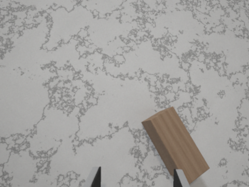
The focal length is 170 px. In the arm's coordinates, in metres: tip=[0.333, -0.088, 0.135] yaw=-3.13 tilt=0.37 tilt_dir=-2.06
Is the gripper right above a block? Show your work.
Block: pixel (175, 144)
Where the gripper would land: (127, 164)
Error right in the image ≈ 0.047 m
Error up in the image ≈ 0.030 m
Image right, in the arm's axes = (cos(yaw), sin(yaw)) = (cos(-3.13), sin(-3.13)) = (-1.000, -0.012)
Image up, in the arm's axes = (-sin(yaw), cos(yaw)) = (0.012, -1.000)
Move = error right * image right + error up * image up = 0.047 * (-1.000, -0.012) + 0.030 * (0.012, -1.000) = (-0.047, -0.031) m
Goal = tip + move = (0.333, -0.088) + (-0.047, -0.031) = (0.286, -0.119) m
Length of the move = sqrt((-0.047)^2 + (-0.031)^2) = 0.056 m
Lined up (within 0.02 m)? 0.056 >= 0.02, so no
